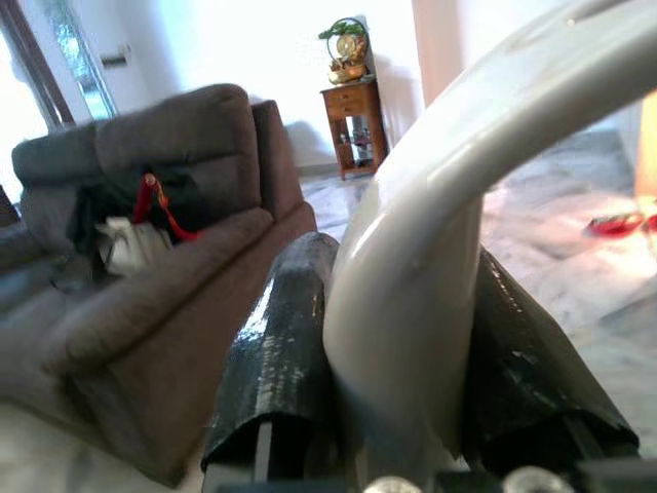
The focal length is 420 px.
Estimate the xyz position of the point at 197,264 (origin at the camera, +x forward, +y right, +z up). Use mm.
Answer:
(1023, -322, -58)

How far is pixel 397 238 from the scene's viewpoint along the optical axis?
6.7 cm

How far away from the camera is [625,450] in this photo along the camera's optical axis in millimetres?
64

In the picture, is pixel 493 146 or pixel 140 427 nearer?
pixel 493 146

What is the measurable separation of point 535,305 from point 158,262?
1.062 meters

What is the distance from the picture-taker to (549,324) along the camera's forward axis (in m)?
0.069

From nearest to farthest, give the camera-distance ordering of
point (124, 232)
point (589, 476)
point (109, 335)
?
1. point (589, 476)
2. point (109, 335)
3. point (124, 232)

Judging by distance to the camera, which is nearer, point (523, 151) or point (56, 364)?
point (523, 151)

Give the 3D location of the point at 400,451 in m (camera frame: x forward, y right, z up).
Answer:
(0.063, 0.011, -0.032)

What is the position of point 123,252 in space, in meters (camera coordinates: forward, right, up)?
(1.215, -0.600, -0.033)

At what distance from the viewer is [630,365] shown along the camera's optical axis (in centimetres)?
103.2

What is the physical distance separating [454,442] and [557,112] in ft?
0.171

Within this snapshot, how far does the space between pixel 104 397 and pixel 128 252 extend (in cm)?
43.2

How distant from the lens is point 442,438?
2.55 inches

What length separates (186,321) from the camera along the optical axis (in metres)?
0.981

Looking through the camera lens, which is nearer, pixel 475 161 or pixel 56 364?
pixel 475 161

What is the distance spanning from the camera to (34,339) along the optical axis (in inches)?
41.23

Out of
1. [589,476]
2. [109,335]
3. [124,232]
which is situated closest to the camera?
[589,476]

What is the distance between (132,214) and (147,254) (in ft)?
0.397

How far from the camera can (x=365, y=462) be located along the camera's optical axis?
63 millimetres

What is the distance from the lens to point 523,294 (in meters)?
0.074

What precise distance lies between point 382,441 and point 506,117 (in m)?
0.052

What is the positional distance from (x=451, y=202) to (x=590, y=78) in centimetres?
2.5
